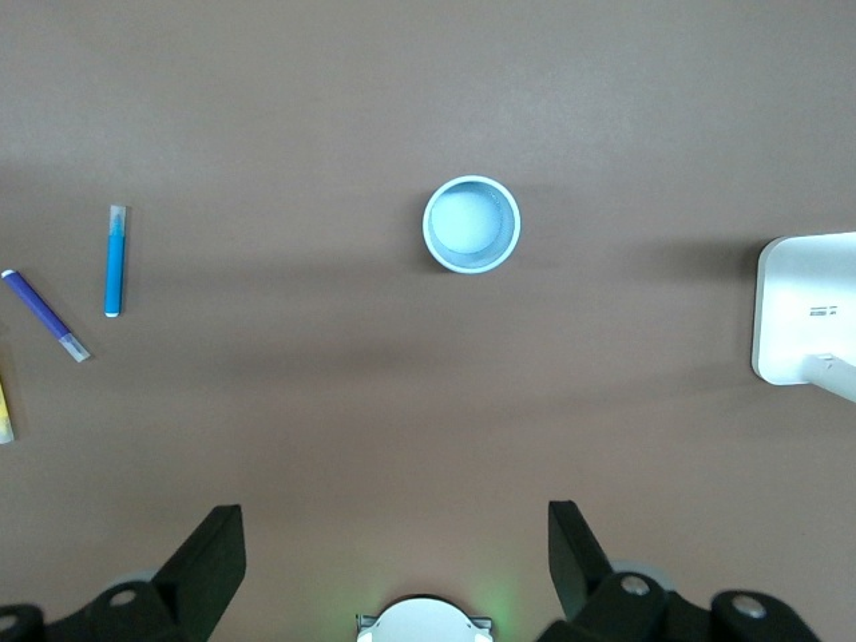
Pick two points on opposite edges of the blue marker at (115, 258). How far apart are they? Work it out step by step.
Real size ~ 13.0 cm
Edge pixels: (112, 317), (118, 206)
Size in the image = sqrt((118 - 112)**2 + (317 - 206)**2) = 111 px
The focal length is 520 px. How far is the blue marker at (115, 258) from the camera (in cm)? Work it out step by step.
Distance from the camera = focal length * real size / size in the image = 520 * 13.0 / 111 = 60.9 cm
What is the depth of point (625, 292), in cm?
58.4
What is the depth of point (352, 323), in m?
0.608
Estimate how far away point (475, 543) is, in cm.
67.9
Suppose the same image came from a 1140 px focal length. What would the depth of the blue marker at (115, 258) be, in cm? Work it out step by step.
Distance from the camera = focal length * real size / size in the image = 1140 * 13.0 / 111 = 133.5 cm
